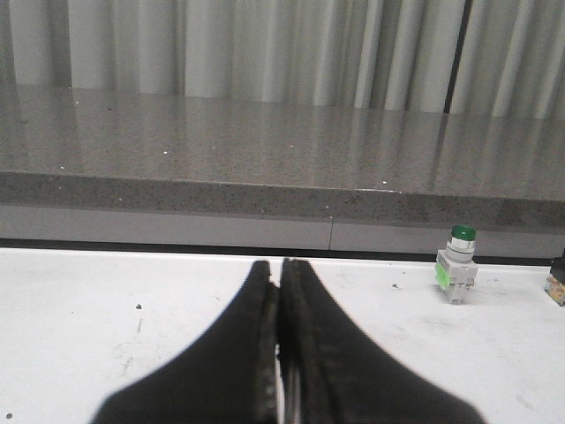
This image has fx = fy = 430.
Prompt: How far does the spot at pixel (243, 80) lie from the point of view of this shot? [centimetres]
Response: 111.7

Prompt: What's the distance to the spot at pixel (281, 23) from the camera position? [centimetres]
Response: 104.1

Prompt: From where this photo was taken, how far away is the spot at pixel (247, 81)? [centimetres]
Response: 111.4

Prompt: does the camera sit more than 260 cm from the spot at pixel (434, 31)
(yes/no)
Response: No

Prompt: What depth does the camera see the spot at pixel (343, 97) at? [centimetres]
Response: 113.8

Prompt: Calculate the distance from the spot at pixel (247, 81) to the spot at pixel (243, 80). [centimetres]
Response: 1.2

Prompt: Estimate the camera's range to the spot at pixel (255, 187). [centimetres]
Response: 50.8

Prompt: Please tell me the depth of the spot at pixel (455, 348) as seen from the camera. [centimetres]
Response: 40.6

